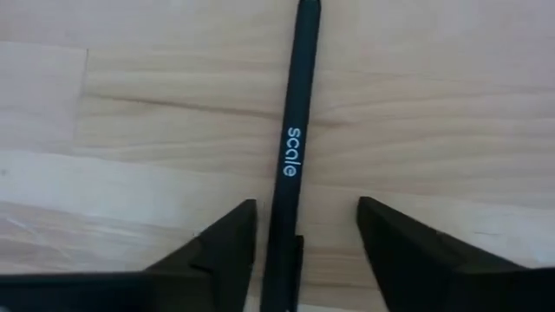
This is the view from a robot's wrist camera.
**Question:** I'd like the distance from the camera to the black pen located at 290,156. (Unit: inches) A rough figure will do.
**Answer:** 4 in.

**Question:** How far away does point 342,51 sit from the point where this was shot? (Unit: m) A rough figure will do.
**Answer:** 0.11 m.

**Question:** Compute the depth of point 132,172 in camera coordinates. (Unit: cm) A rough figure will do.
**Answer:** 11 cm.

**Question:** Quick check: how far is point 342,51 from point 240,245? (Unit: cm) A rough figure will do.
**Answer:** 8 cm.

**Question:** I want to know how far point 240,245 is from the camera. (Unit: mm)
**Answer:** 79 mm.

